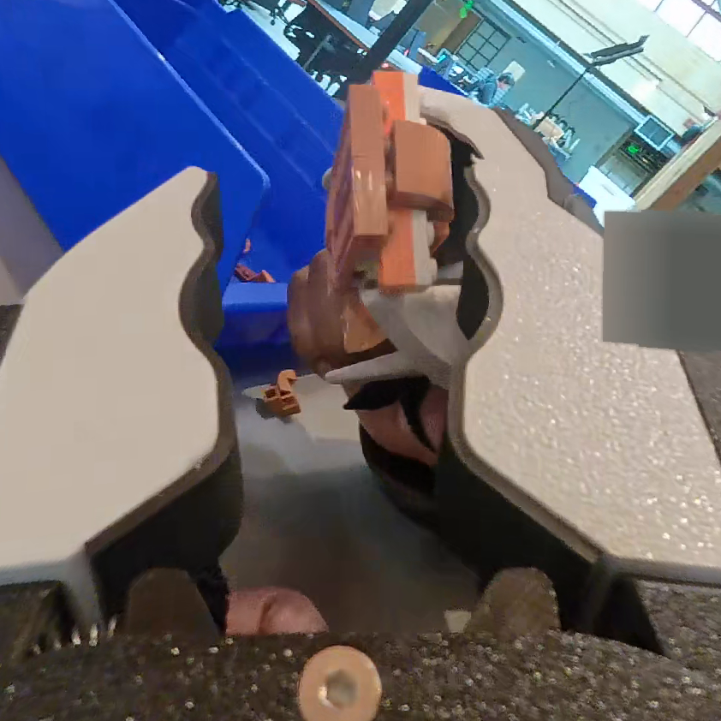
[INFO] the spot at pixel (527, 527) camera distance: 3 inches
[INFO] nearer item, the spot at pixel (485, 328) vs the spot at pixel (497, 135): The spot at pixel (485, 328)
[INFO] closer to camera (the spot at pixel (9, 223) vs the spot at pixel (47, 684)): The spot at pixel (47, 684)
